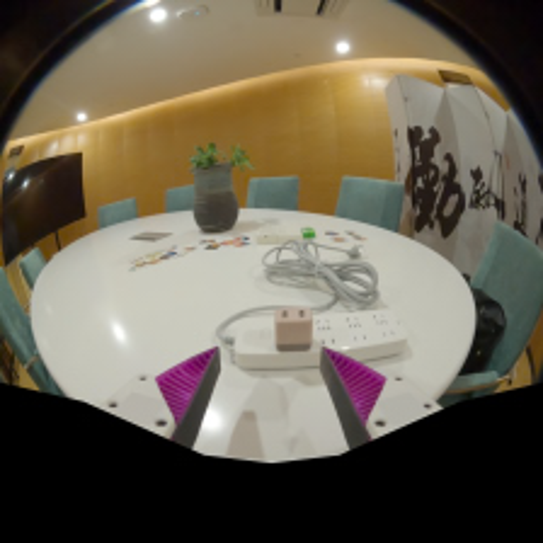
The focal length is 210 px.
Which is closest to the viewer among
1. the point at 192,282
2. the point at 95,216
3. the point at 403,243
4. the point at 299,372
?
the point at 299,372

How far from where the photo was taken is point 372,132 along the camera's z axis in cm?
190.8

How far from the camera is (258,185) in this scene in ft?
5.770

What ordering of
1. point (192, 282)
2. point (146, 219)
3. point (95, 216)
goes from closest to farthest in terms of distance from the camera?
point (192, 282) → point (146, 219) → point (95, 216)

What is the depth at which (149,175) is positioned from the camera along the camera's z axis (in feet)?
9.011

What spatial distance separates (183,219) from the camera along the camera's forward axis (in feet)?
4.219

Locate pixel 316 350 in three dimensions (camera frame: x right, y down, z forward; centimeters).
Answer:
(5.1, 9.1, 22.9)

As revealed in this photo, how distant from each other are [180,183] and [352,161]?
100.92 inches

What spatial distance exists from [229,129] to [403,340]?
3.460m

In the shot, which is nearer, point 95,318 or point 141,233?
point 95,318

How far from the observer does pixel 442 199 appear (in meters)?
1.025

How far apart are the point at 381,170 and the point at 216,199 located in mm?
2169

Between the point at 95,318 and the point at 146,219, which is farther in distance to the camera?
the point at 146,219

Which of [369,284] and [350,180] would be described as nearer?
[369,284]

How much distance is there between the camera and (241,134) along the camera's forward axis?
270.5 centimetres

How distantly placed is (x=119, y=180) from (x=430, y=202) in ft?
13.016

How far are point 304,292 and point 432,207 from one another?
131.4cm

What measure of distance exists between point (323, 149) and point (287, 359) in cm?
276.1

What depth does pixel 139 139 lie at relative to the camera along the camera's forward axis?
240.5 cm

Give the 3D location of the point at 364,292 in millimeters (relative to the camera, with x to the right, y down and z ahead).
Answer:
(152, 35, 324)

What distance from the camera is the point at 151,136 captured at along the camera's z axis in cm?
248.1

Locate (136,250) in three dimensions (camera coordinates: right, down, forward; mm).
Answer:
(-549, -81, 736)

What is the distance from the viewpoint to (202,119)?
261.4cm
